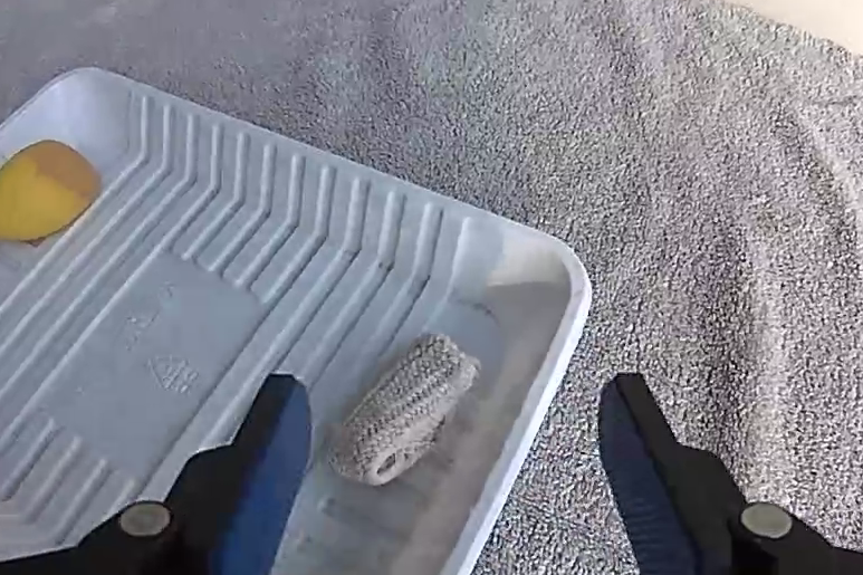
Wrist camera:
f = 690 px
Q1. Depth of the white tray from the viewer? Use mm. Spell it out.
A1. two hundred twenty-five millimetres

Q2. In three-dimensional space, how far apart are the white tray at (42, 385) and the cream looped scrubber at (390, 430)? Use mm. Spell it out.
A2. one hundred forty-three millimetres

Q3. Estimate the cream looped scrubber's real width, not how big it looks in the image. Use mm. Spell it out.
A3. twenty-six millimetres

